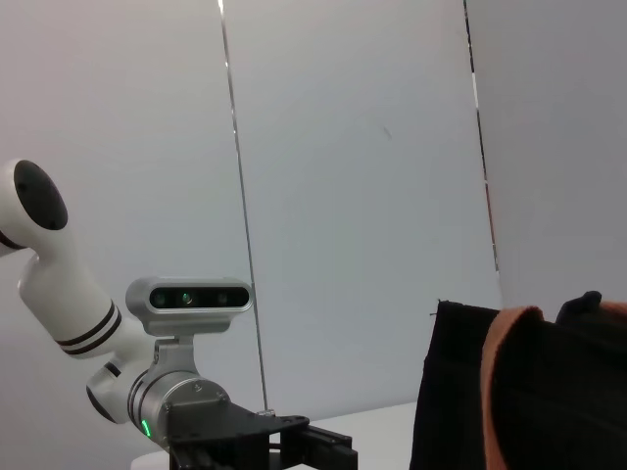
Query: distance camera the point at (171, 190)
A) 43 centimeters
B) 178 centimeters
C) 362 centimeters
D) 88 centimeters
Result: D)
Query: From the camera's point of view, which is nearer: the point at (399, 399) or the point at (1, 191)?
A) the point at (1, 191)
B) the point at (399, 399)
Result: A)
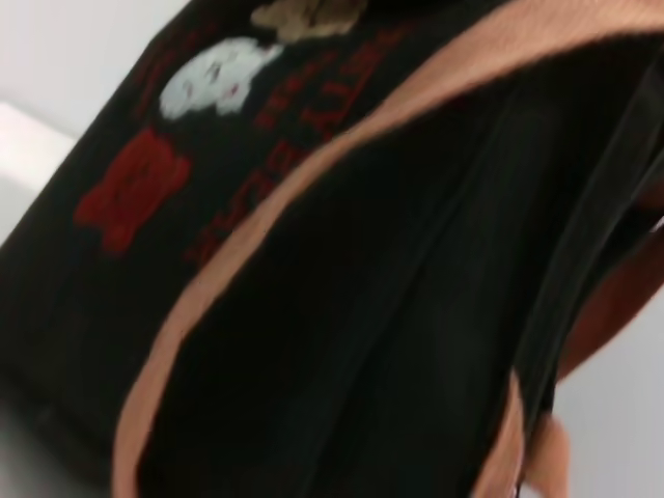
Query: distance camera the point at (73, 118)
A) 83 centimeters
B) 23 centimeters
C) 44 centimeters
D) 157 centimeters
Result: A)
